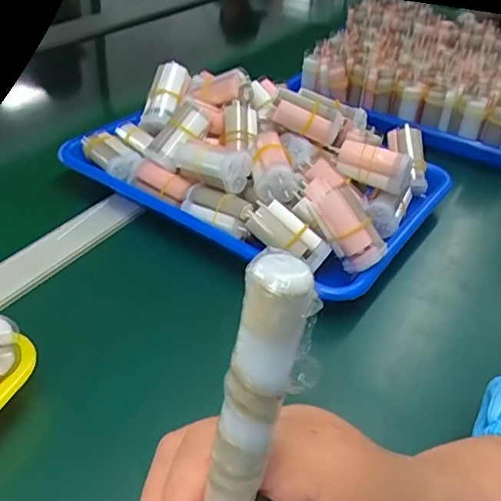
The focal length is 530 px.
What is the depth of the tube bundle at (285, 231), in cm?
41.3
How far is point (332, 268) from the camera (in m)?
0.474
